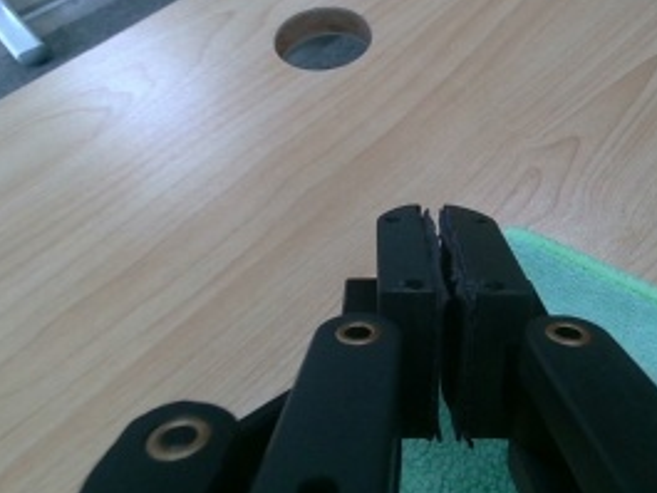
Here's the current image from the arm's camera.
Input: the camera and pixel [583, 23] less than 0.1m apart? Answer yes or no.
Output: No.
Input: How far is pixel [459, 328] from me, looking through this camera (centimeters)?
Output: 8.9
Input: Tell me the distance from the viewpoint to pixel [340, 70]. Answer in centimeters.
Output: 26.1
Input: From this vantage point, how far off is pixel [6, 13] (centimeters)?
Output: 139.4
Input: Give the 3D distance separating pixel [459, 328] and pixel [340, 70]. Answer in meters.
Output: 0.198
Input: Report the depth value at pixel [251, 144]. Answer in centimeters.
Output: 24.3
